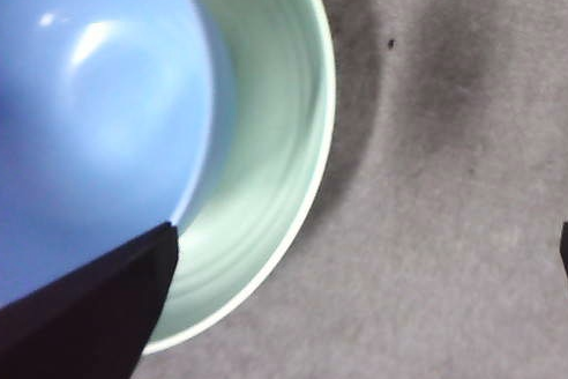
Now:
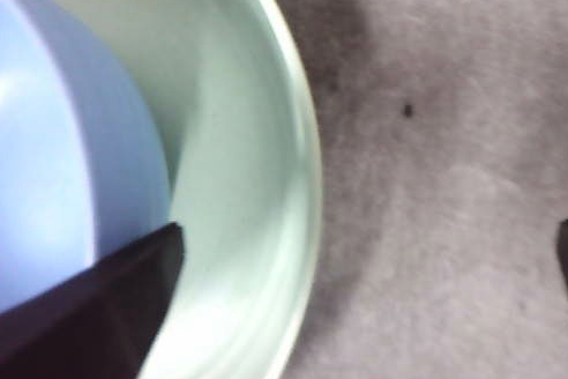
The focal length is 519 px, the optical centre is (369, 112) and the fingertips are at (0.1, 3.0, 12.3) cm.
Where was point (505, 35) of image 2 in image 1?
out of view
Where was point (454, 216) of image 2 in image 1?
[424, 114]
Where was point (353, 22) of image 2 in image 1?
out of view
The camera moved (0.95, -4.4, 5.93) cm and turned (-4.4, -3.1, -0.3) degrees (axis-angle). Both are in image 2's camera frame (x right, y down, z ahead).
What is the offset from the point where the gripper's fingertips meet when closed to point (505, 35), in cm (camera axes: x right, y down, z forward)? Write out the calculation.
Match in image 1: out of view, so can't triangulate
Estimated depth ≈ 14.2 cm
Right of the camera = (x - centre x) * depth / focal length = (505 - 369) * 14.2 / 519 = 3.7 cm
Down from the camera = (y - centre y) * depth / focal length = (35 - 112) * 14.2 / 519 = -2.1 cm
Offset = (right, down, depth) - fingertips = (3.7, -2.1, 14.2) - (0.1, 3.0, 12.3) = (3.6, -5.1, 1.9) cm
Between the fingers? no
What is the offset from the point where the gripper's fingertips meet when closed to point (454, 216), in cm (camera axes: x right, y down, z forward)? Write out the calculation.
Match in image 1: (424, 114)
Lens distortion: small
With the camera's turn undone = (424, 114) rotated by (4.4, 3.1, 0.3) degrees = (453, 74)
Shift in y = 74 - 216 = -142 px
Pixels from centre = 74 - 112 = -38 px
Depth = (focal length * move down - pixels from centre * move ahead) / shift = (519 * (-4.4) - (-38) * 5.93) / (-142) = (-2283.6 - (-225.34)) / (-142) = -2058.26 / (-142) = 14.5 cm
Right of the camera = (x - centre x) * depth / focal length = (454 - 369) * 14.5 / 519 = 2.4 cm
Down from the camera = (y - centre y) * depth / focal length = (216 - 112) * 14.5 / 519 = 2.9 cm
Offset = (right, down, depth) - fingertips = (2.4, 2.9, 14.5) - (0.1, 3.0, 12.3) = (2.3, -0.1, 2.2) cm
Between the fingers? no
